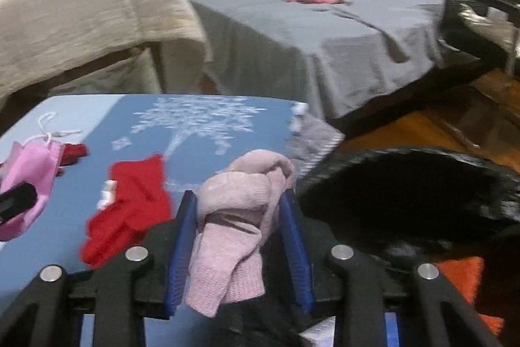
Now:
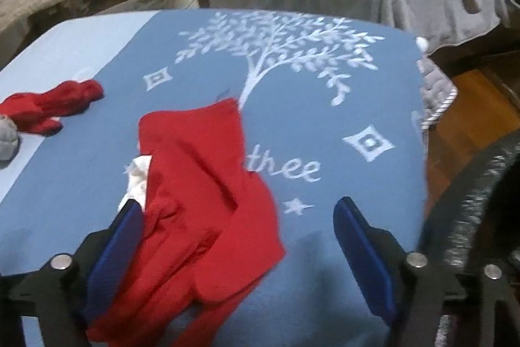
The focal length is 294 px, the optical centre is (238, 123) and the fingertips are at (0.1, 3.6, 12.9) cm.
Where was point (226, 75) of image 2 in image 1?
[160, 141]
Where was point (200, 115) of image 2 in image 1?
[142, 163]
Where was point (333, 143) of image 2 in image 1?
[212, 175]
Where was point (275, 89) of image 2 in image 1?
[187, 147]
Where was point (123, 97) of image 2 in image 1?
[100, 154]
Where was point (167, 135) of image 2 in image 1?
[124, 173]
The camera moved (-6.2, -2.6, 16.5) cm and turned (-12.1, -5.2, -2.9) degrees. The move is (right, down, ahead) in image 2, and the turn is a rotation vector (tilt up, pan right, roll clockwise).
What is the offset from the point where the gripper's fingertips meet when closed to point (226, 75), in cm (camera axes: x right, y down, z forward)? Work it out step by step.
Same point in image 1: (160, 141)
Lens distortion: too large to triangulate
Estimated depth: about 25.2 cm
Right of the camera = (x - centre x) * depth / focal length = (226 - 238) * 25.2 / 294 = -1.0 cm
Down from the camera = (y - centre y) * depth / focal length = (75 - 123) * 25.2 / 294 = -4.1 cm
Offset = (right, down, depth) - fingertips = (-1.0, -4.1, 25.2) - (0.1, 3.6, 12.9) = (-1.1, -7.7, 12.3) cm
If I closed now, would that point be between the fingertips? no
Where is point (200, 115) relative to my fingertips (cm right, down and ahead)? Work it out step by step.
Same point in image 1: (142, 163)
Lens distortion: too large to triangulate
Estimated depth: about 20.3 cm
Right of the camera = (x - centre x) * depth / focal length = (200 - 238) * 20.3 / 294 = -2.6 cm
Down from the camera = (y - centre y) * depth / focal length = (115 - 123) * 20.3 / 294 = -0.6 cm
Offset = (right, down, depth) - fingertips = (-2.6, -0.6, 20.3) - (0.1, 3.6, 12.9) = (-2.7, -4.2, 7.4) cm
If I closed now, would that point be between the fingertips? no
